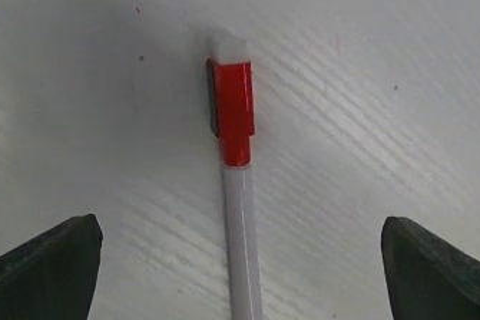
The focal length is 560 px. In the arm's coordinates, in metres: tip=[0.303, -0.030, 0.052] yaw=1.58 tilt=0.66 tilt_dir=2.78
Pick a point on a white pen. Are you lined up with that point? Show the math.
White pen: pixel (227, 65)
Where the gripper would land, going straight down: (210, 181)
Error right in the image ~ 0.004 m
Error up in the image ~ 0.040 m
Image right, in the arm's axes = (cos(yaw), sin(yaw)) = (cos(1.58), sin(1.58)) = (-0.009, 1.000)
Image up, in the arm's axes = (-sin(yaw), cos(yaw)) = (-1.000, -0.009)
Move = error right * image right + error up * image up = 0.004 * (-0.009, 1.000) + 0.040 * (-1.000, -0.009) = (-0.040, 0.004) m
Goal = tip + move = (0.303, -0.030) + (-0.040, 0.004) = (0.263, -0.026) m
Distance to move = sqrt((-0.040)**2 + 0.004**2) = 0.040 m
Lined up (within 0.02 m)? 0.040 >= 0.02, so no
